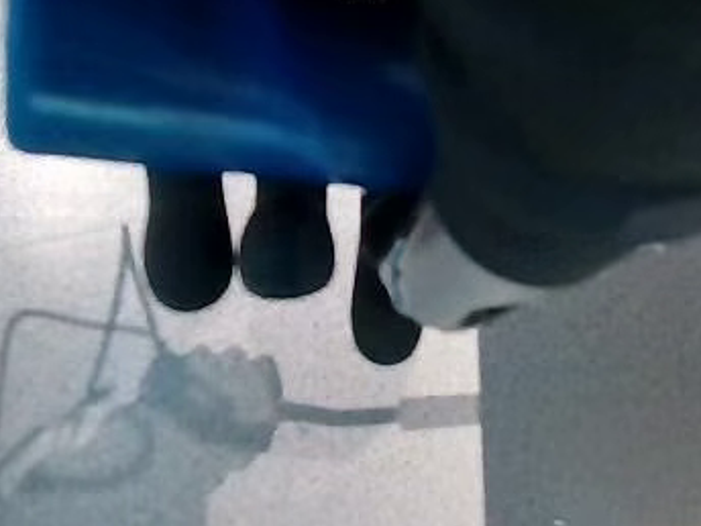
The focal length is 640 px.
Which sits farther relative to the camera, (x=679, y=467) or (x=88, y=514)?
(x=679, y=467)

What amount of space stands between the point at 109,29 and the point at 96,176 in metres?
0.359

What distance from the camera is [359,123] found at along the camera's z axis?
0.095 metres

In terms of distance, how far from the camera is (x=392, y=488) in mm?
442

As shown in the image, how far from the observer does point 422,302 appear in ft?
0.360

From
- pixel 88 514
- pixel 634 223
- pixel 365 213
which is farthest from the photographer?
pixel 88 514

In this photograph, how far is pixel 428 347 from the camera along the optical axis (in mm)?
471

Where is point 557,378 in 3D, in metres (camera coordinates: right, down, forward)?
(0.167, 0.093, 0.500)

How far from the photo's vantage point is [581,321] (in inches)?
20.34

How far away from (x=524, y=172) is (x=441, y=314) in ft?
0.127

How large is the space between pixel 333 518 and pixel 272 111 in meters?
0.388

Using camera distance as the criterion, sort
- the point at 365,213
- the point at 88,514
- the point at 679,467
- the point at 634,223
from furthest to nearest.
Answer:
1. the point at 679,467
2. the point at 88,514
3. the point at 365,213
4. the point at 634,223

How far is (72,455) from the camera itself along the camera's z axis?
0.386 m

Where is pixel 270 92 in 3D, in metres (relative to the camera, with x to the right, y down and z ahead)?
(-0.011, -0.023, 0.092)

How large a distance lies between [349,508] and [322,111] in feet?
1.278

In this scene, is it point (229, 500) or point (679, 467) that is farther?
point (679, 467)

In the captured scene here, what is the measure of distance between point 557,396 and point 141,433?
31.7 cm

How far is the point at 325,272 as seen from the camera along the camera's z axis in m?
0.136

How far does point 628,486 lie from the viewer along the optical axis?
50.4 cm

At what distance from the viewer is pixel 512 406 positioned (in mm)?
483

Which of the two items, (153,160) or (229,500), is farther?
(229,500)

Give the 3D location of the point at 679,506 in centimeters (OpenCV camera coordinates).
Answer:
(28.5, 21.0, 51.6)

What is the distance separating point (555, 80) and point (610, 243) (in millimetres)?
25
